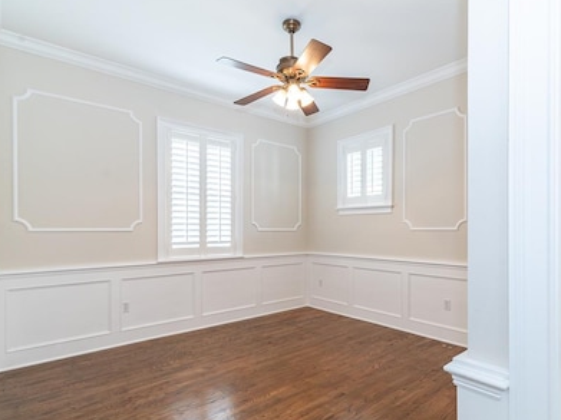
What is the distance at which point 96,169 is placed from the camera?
12.0ft

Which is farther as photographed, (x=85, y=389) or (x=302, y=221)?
(x=302, y=221)

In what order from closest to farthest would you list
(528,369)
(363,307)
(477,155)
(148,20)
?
(528,369)
(477,155)
(148,20)
(363,307)

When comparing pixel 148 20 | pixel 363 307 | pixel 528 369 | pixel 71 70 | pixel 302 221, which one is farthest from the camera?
pixel 302 221

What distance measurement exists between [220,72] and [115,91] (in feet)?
3.45

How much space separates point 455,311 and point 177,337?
9.64 ft

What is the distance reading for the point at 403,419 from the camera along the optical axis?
6.75ft

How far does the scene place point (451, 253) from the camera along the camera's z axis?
350cm

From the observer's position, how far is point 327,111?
4.83m

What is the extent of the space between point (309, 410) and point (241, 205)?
283 cm

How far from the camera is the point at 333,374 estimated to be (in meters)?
2.75

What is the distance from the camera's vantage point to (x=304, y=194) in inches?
207

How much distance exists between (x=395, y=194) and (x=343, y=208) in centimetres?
80

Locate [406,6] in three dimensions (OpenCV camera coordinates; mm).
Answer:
(934, -1466, 2623)

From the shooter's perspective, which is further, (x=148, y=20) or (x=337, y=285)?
(x=337, y=285)

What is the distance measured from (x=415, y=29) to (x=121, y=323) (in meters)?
3.82

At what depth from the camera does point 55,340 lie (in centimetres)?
330

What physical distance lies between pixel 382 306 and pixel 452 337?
0.91 metres

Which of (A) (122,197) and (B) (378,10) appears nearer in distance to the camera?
(B) (378,10)

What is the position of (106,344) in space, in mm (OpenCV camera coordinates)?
(-1674, 1339, 3542)

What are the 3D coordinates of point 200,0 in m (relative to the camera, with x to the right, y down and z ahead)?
(-0.54, -1.46, 2.70)

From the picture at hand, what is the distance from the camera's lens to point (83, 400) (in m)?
2.52

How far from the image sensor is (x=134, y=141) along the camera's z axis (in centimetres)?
389
